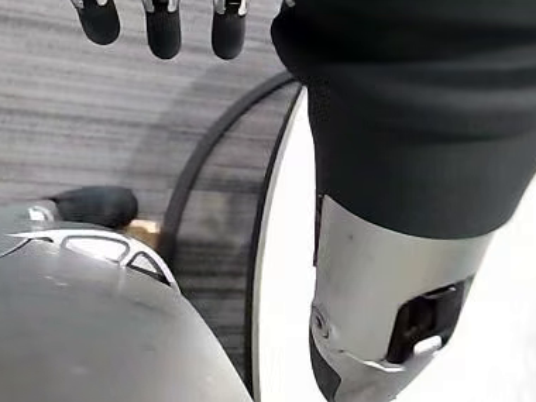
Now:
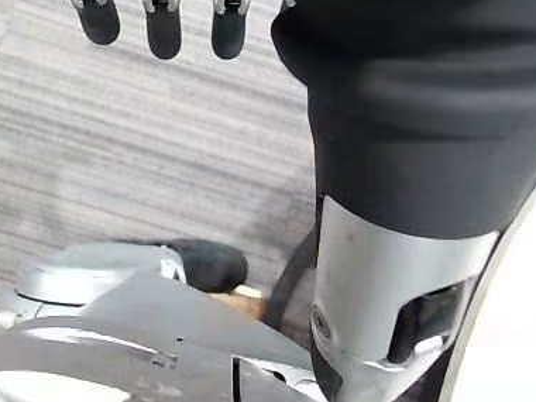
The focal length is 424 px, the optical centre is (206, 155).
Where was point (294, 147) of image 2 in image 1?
[163, 83]
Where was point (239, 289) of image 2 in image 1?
[133, 224]
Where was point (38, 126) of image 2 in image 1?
out of view
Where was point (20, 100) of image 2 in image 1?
out of view
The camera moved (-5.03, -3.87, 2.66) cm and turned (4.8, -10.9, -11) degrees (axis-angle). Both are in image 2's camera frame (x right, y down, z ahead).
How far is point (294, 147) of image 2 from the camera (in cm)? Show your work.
In image 1: (163, 83)
Lens distortion: small
Corrected for the turn = (163, 83) rotated by (-4.8, 10.9, 11) degrees = (255, 120)
Shift in x = 255 - 294 = -39 px
Pixels from centre = 255 - 206 = 49 px
Depth = (focal length × move right - pixels from centre × move ahead) / shift = (424 × (-5.03) - 49 × 2.66) / (-39) = (-2132.72 - 130.34) / (-39) = -2263.06 / (-39) = 58.0 cm
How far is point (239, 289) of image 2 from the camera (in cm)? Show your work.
In image 1: (133, 224)
Lens distortion: small
Corrected for the turn = (133, 224) rotated by (-4.8, 10.9, 11) degrees = (198, 252)
Shift in x = 198 - 239 = -41 px
Pixels from centre = 198 - 206 = -8 px
Depth = (focal length × move right - pixels from centre × move ahead) / shift = (424 × (-5.03) - (-8) × 2.66) / (-41) = (-2132.72 - (-21.28)) / (-41) = -2111.44 / (-41) = 51.5 cm
